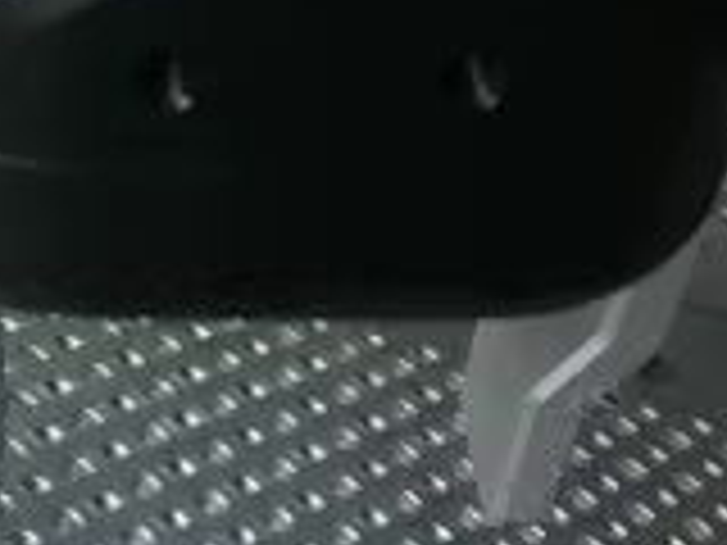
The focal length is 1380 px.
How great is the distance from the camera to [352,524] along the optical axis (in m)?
0.403

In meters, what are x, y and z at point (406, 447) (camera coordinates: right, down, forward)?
(0.014, 0.055, 0.438)

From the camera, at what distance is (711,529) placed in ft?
1.509

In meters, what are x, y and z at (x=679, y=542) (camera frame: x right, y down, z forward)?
(0.098, 0.086, 0.450)

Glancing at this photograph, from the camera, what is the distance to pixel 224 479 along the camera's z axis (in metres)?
0.397

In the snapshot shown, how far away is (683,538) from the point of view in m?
0.451

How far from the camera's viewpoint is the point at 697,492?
471mm

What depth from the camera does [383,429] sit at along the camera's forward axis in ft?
1.442

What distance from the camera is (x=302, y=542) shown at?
390 millimetres

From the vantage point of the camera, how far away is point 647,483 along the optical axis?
0.465 m

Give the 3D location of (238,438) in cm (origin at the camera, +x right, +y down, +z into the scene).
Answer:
(-3.7, 4.9, 41.2)

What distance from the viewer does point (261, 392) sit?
1.415 ft
